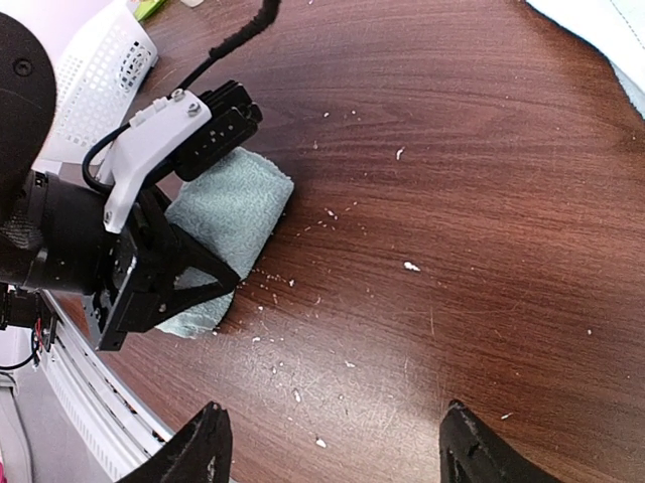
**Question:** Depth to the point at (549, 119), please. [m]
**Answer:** It's 0.157 m away.

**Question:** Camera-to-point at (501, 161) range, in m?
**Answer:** The camera is 0.167 m from the point at (501, 161).

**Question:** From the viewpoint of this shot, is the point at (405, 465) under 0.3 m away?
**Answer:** Yes

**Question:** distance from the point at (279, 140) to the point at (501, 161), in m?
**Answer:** ~0.157 m

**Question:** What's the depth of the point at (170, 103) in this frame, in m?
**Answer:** Estimated at 0.150 m.

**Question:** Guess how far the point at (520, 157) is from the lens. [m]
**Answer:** Around 0.162 m.

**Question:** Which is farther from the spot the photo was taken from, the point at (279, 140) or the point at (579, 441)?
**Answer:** The point at (279, 140) is further away.

